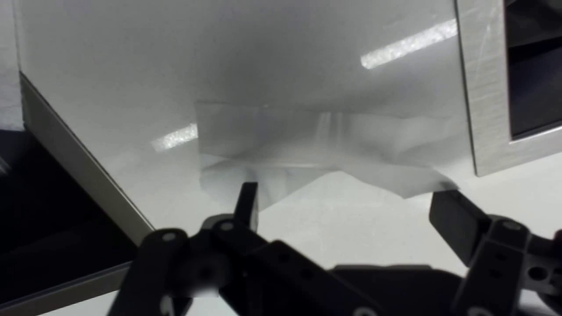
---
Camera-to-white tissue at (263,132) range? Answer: 6 in
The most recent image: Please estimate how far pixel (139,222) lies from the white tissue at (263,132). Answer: 4 in
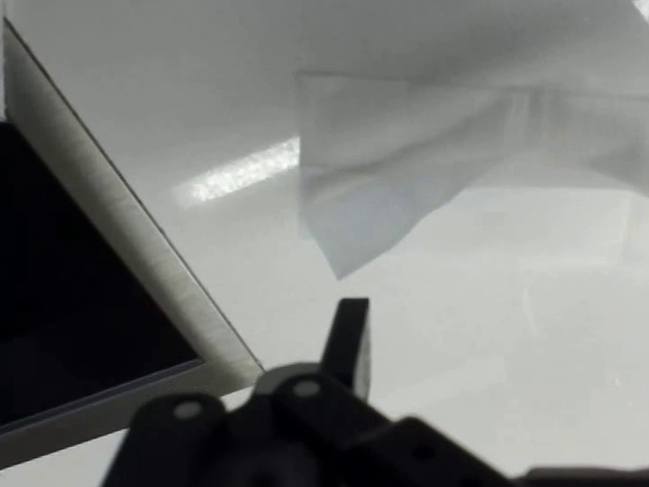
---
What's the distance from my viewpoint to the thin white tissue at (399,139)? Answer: 8 in
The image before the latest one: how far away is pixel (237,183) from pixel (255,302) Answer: 3 in
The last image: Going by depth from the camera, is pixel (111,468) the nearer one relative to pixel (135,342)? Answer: Yep
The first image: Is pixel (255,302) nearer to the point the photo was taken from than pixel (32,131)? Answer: Yep
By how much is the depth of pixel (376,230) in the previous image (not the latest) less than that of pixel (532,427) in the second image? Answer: 2 in
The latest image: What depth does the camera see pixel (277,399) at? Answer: 4 in
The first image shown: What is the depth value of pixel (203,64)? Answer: 6 in
